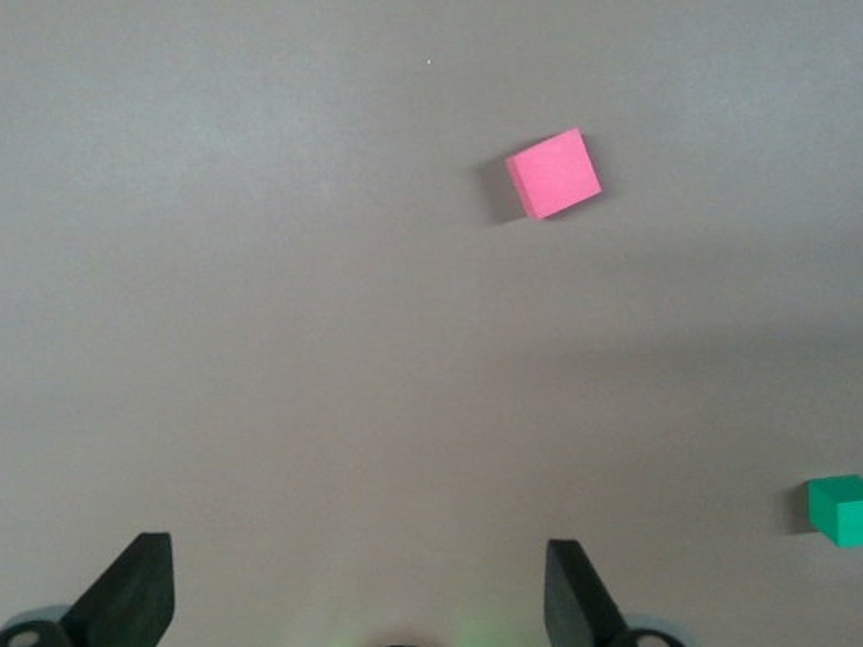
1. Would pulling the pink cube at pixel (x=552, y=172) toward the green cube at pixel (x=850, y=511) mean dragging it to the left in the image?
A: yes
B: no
B: no
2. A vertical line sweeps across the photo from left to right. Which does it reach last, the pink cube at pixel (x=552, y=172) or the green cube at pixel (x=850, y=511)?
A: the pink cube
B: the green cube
B: the green cube
